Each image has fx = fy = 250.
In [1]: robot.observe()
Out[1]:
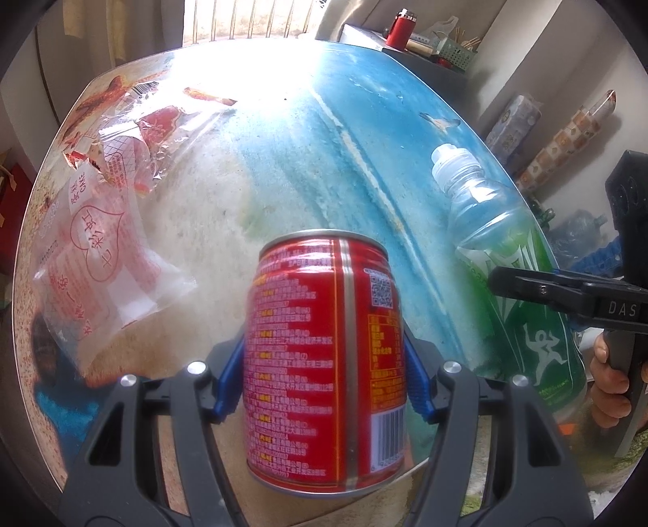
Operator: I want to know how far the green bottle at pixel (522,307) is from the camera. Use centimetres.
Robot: 13.8
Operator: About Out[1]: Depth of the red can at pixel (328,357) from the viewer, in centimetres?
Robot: 6.8
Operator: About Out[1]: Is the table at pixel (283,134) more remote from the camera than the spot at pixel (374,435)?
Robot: yes
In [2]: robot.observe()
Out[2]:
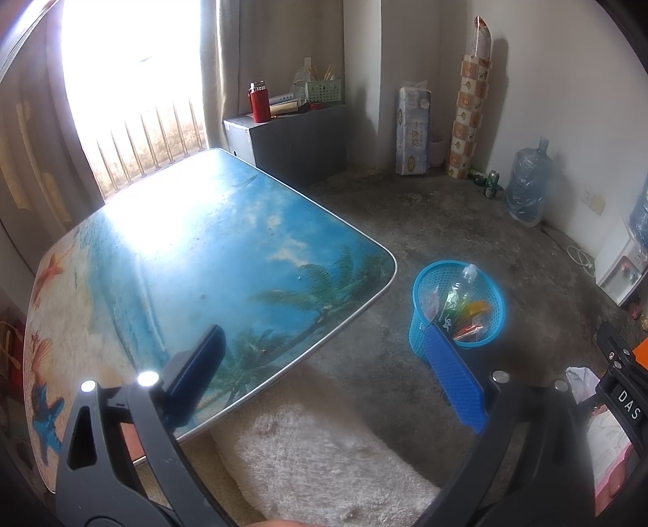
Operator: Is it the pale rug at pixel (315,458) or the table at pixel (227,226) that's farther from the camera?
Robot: table
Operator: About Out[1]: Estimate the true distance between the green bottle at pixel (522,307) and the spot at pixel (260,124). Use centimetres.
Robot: 25.8
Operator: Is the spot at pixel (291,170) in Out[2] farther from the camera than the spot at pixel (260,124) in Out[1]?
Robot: yes
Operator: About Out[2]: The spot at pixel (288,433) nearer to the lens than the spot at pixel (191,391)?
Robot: no
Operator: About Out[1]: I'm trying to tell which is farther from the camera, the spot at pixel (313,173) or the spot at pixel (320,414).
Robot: spot at pixel (313,173)
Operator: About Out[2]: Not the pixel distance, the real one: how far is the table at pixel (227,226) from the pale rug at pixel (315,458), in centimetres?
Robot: 29.0
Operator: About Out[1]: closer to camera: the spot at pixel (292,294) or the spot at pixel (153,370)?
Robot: spot at pixel (292,294)
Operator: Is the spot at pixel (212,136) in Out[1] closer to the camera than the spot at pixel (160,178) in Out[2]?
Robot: yes
